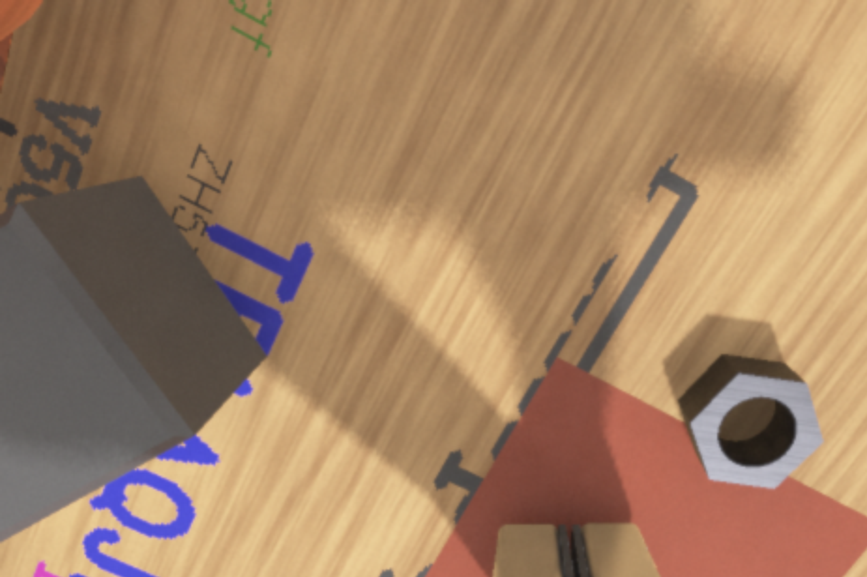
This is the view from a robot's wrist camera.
Question: In which lateral direction, left or right, does the block near (103, 345) sit relative to the gripper?
Answer: Left

Question: left or right for the nut near (763, 448)
Answer: Right

Question: How far is the nut near (763, 448) from where the picture was taken, in millimeters?
Answer: About 106 mm

